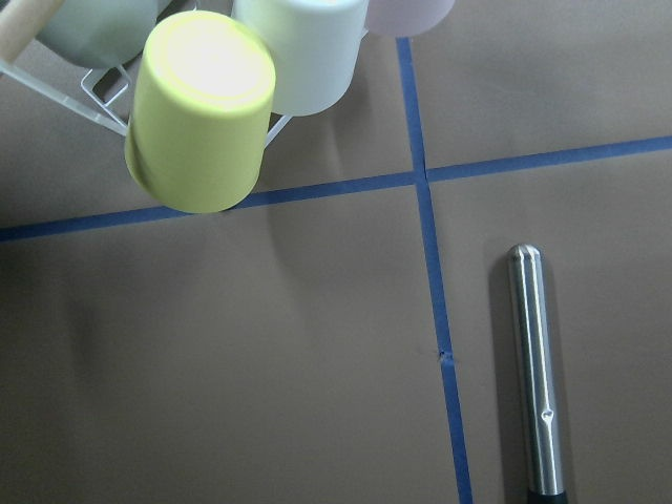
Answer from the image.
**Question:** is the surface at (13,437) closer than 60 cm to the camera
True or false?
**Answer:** true

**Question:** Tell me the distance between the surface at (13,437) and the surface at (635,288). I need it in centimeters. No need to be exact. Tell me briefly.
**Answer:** Between the surface at (13,437) and the surface at (635,288), the distance is 48 cm.

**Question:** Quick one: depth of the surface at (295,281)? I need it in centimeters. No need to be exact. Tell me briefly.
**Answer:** The surface at (295,281) appears at a camera distance of 36 cm.

